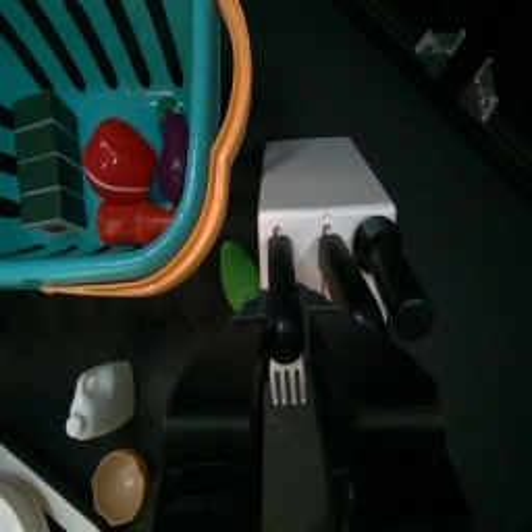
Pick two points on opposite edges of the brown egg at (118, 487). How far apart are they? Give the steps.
True span ≈ 4.4 cm
Edge pixels: (92, 487), (146, 487)
Span in pixels = 146 − 92 = 54 px
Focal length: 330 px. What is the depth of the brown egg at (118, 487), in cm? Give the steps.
Distance from the camera = focal length × true span ÷ span in pixels = 330 × 4.4 ÷ 54 = 26.9 cm
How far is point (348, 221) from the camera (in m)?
0.157
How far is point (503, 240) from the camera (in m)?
0.277
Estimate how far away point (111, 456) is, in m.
0.263
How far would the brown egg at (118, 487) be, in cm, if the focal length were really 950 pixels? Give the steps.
Distance from the camera = focal length × true span ÷ span in pixels = 950 × 4.4 ÷ 54 = 77.4 cm
